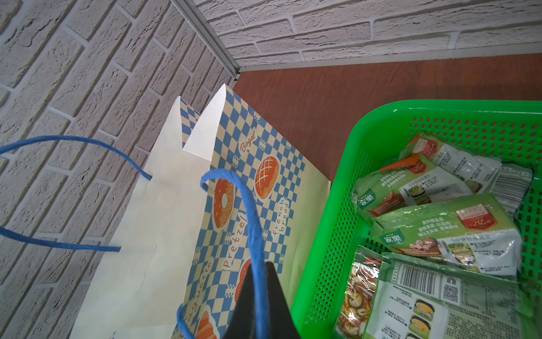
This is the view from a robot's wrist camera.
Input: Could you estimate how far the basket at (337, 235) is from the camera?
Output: ~10.4in.
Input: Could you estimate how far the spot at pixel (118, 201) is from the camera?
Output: ~21.4in.
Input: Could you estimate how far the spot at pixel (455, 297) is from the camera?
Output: ~7.9in.
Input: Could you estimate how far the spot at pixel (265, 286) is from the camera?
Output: ~3.0in.
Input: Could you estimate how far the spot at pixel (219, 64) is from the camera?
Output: ~27.3in.
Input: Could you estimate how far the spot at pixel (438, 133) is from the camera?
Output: ~10.2in.
